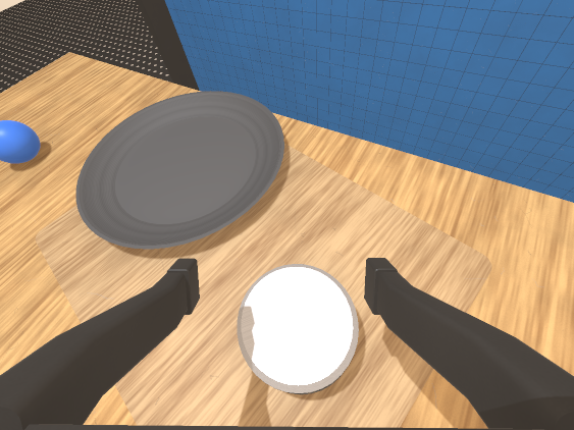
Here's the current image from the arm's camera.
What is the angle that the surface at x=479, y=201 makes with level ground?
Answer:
Approx. 0 deg.
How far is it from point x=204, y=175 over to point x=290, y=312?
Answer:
Approx. 191mm.
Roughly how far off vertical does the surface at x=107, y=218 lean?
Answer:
Approx. 66 deg.
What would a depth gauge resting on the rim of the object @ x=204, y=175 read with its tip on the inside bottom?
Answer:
Approx. 15mm.
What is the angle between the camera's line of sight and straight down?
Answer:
Approx. 33 deg.
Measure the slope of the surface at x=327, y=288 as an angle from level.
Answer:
Approx. 0 deg.
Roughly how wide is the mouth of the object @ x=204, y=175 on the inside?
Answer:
Approx. 237mm.
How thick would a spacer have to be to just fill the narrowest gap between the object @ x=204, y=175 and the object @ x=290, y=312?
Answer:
Approx. 65mm.
